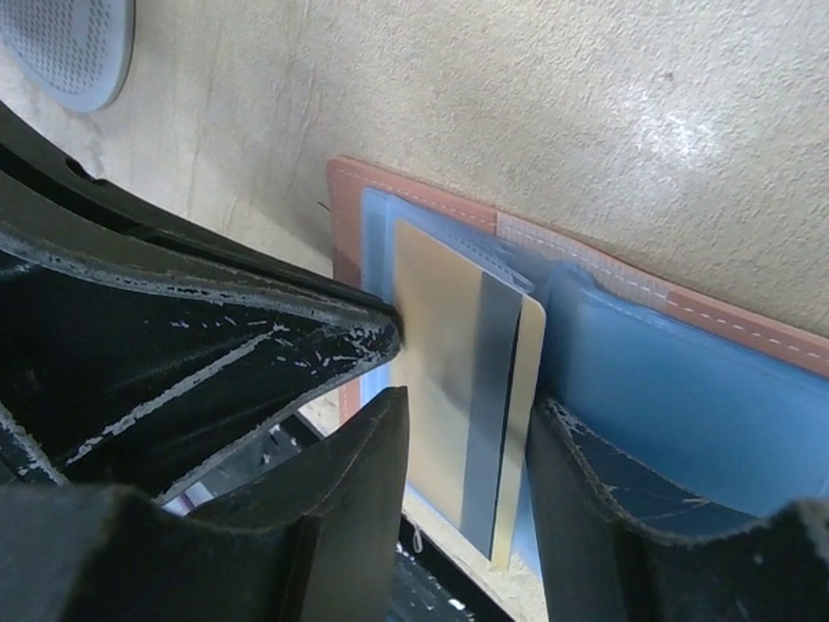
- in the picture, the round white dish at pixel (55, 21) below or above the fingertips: above
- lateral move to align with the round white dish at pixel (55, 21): left 168 mm
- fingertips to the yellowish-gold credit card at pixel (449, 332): 18 mm
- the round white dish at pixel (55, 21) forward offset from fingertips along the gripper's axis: 166 mm
